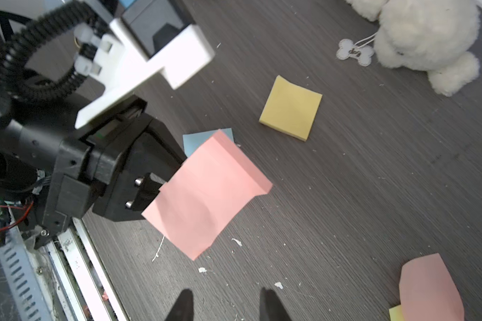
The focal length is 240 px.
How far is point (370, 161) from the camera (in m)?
0.34
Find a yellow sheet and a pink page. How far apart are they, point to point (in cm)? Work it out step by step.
Yellow sheet: at (289, 113), depth ≈ 36.2 cm
Pink page: at (433, 313), depth ≈ 27.4 cm
Gap across the image ≈ 27.4 cm
Depth gap = 36.2 - 27.4 = 8.8 cm
Distance = √(gap across the image² + depth gap²) = √(27.4² + 8.8²) = 28.8 cm
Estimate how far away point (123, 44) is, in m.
0.14
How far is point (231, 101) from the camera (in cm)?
38.9
